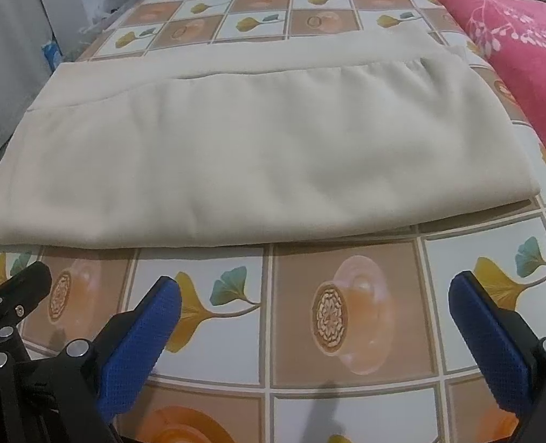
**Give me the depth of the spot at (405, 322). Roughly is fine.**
The spot at (405, 322) is at a depth of 18 centimeters.

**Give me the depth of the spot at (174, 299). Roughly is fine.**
The spot at (174, 299) is at a depth of 11 centimeters.

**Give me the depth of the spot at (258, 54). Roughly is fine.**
The spot at (258, 54) is at a depth of 29 centimeters.

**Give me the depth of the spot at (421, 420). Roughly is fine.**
The spot at (421, 420) is at a depth of 15 centimeters.

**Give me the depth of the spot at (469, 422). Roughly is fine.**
The spot at (469, 422) is at a depth of 14 centimeters.

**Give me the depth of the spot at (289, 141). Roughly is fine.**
The spot at (289, 141) is at a depth of 23 centimeters.

